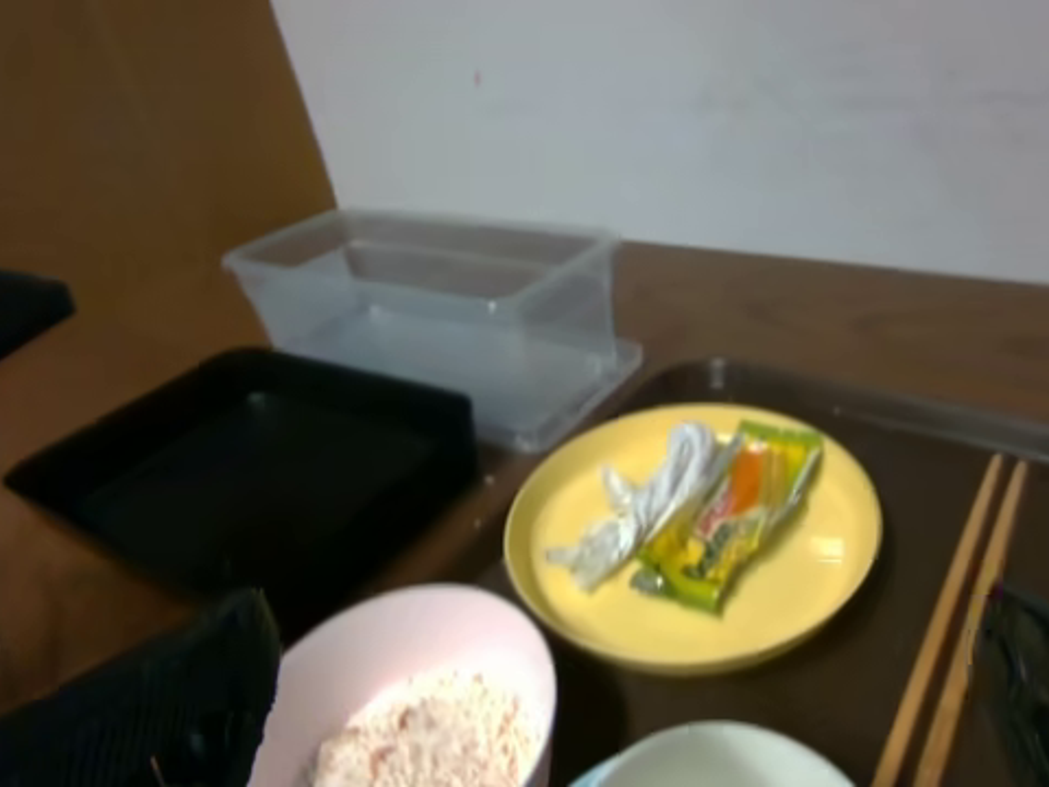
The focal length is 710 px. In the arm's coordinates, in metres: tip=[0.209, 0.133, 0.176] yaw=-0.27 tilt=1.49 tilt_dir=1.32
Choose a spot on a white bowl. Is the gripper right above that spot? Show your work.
White bowl: pixel (427, 626)
Going straight down, the gripper lands: below the image
Offset right in the image ~ -0.104 m
Offset up in the image ~ 0.144 m
Image right, in the arm's axes = (cos(yaw), sin(yaw)) = (cos(-0.27), sin(-0.27)) = (0.964, -0.267)
Image up, in the arm's axes = (-sin(yaw), cos(yaw)) = (0.267, 0.964)
Move = offset right * image right + offset up * image up = -0.104 * (0.964, -0.267) + 0.144 * (0.267, 0.964) = (-0.062, 0.167) m
New position = tip + move = (0.209, 0.133) + (-0.062, 0.167) = (0.147, 0.300) m
Length of the move = sqrt((-0.062)**2 + 0.167**2) = 0.178 m
Lined up (within 0.02 m)? 0.178 >= 0.02, so no
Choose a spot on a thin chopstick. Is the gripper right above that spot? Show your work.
Thin chopstick: pixel (892, 755)
Going straight down, the gripper lands: below the image
Offset right in the image ~ 0.072 m
Offset up in the image ~ 0.093 m
Image right, in the arm's axes = (cos(yaw), sin(yaw)) = (cos(-0.27), sin(-0.27)) = (0.964, -0.267)
Image up, in the arm's axes = (-sin(yaw), cos(yaw)) = (0.267, 0.964)
Move = offset right * image right + offset up * image up = 0.072 * (0.964, -0.267) + 0.093 * (0.267, 0.964) = (0.094, 0.070) m
New position = tip + move = (0.209, 0.133) + (0.094, 0.070) = (0.303, 0.203) m
Length of the move = sqrt(0.094**2 + 0.070**2) = 0.117 m
Lined up (within 0.02 m)? 0.117 >= 0.02, so no
